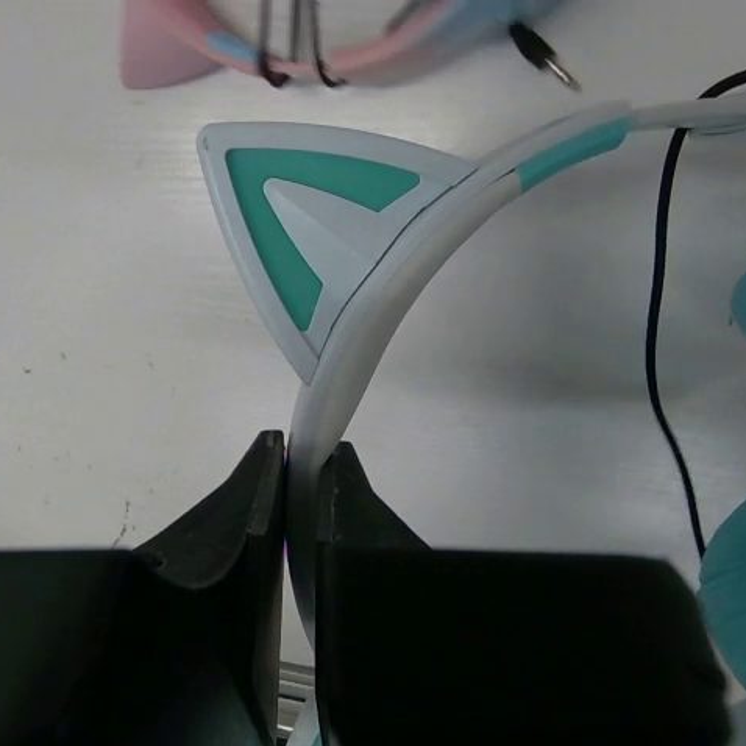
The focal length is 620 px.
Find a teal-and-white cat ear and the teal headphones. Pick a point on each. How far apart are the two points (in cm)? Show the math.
Teal-and-white cat ear: at (312, 202), depth: about 11.3 cm
Teal headphones: at (341, 219), depth: about 11.4 cm
Difference in the image plane: about 0.6 cm
Depth difference = 11.4 - 11.3 = 0.1 cm
Straight-line distance = sqrt(difference in the image plane^2 + depth difference^2) = sqrt(0.6^2 + 0.1^2) = 0.6 cm
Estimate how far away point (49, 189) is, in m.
0.30
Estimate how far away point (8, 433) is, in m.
0.35
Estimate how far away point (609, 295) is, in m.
0.26
